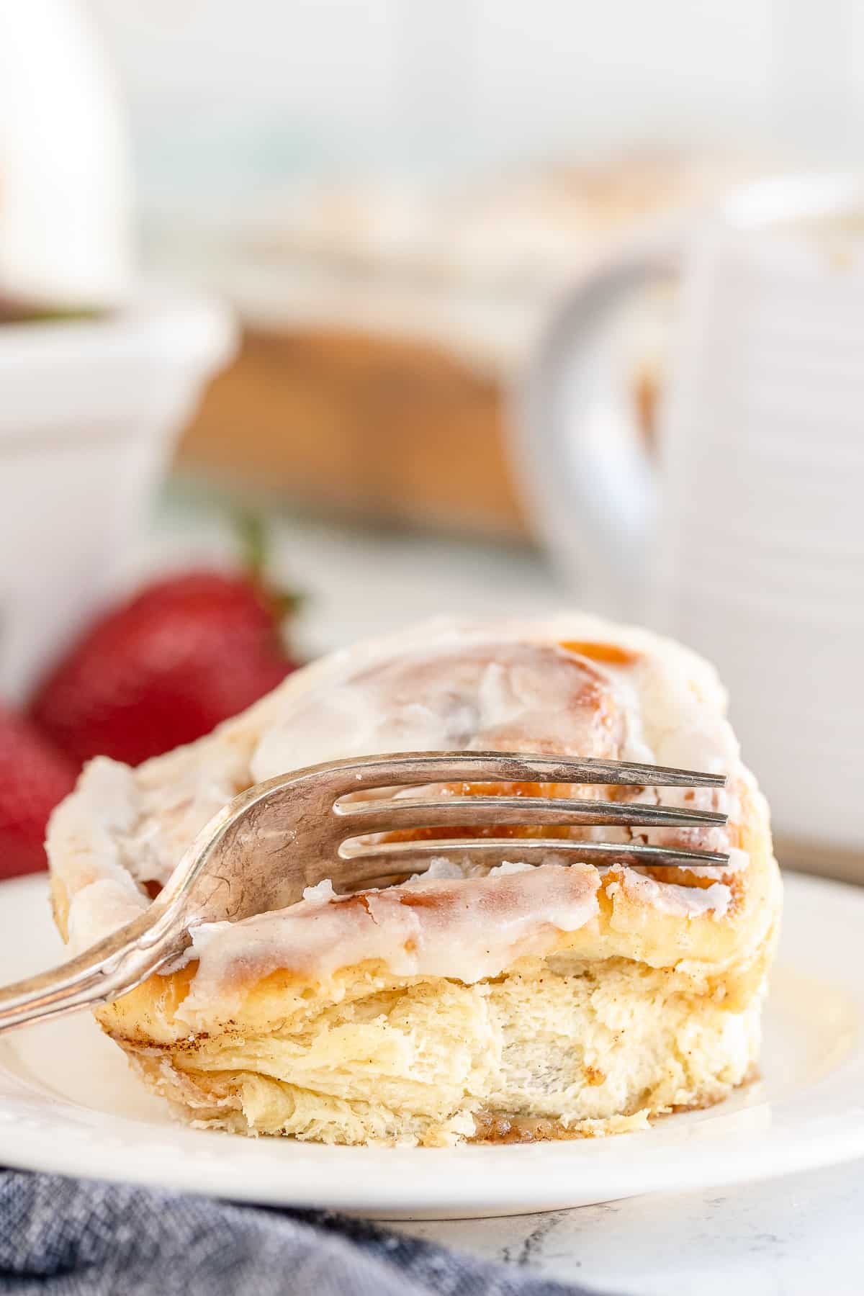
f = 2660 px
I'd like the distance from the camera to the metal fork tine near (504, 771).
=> 29.8 cm
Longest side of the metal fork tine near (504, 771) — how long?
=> 4.6 cm
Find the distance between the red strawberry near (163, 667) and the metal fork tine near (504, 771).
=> 14.6 cm
